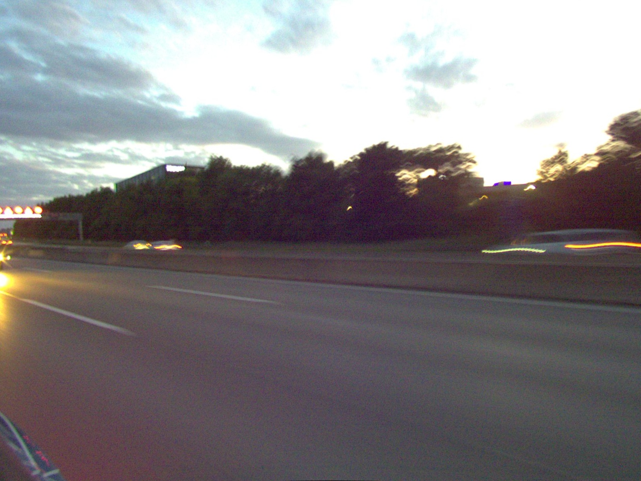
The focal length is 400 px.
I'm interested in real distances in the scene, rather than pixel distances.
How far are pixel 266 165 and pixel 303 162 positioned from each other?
12.6 meters

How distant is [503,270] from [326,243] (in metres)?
39.8

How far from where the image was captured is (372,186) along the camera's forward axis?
46483 mm

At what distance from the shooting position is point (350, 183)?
45422 millimetres

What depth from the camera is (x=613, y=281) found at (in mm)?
8492

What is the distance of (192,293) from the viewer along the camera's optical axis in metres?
12.1

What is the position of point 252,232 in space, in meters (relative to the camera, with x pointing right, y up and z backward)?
(-9.60, 1.08, -57.13)

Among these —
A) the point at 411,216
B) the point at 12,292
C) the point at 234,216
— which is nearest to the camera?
the point at 12,292

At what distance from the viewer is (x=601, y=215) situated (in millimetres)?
30605

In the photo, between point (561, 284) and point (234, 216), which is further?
point (234, 216)

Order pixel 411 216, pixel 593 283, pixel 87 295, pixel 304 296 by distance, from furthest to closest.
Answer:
pixel 411 216 > pixel 87 295 > pixel 304 296 > pixel 593 283

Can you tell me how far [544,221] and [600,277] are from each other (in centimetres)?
2997

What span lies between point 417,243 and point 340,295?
2700 centimetres

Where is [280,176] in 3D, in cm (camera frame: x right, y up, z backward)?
(-621, 958, -6211)

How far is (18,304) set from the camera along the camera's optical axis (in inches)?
419

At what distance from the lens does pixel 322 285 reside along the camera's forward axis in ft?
44.3

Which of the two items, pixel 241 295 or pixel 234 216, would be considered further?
pixel 234 216

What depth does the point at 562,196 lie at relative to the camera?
32860mm

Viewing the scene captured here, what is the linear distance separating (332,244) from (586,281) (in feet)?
130

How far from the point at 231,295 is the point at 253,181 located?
52.1 metres

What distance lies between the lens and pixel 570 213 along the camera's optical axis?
31361 millimetres

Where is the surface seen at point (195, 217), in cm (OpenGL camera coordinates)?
(-2294, 409, -7461)

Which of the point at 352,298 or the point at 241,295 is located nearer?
the point at 352,298
